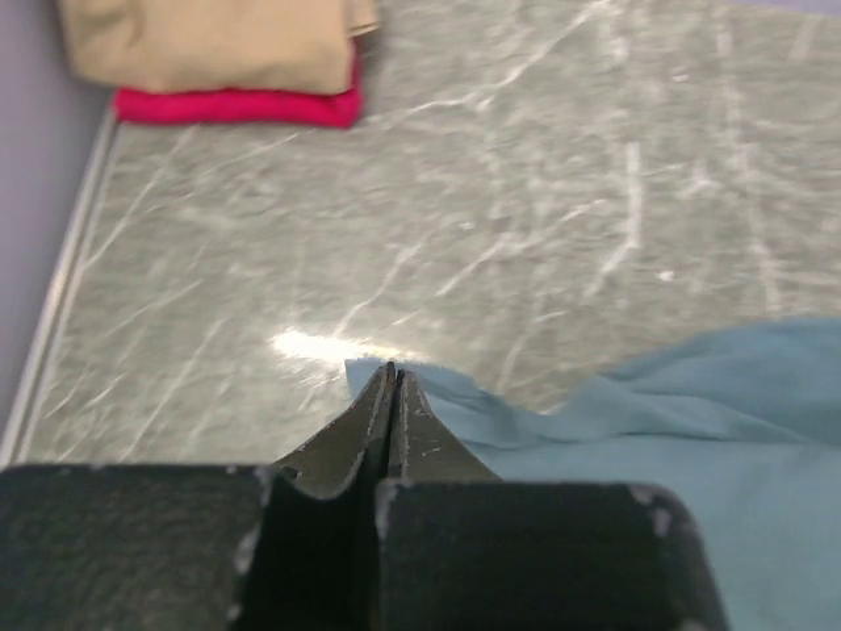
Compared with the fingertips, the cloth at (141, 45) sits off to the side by 23 cm to the left.
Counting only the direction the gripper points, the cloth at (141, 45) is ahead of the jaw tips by 37 cm.
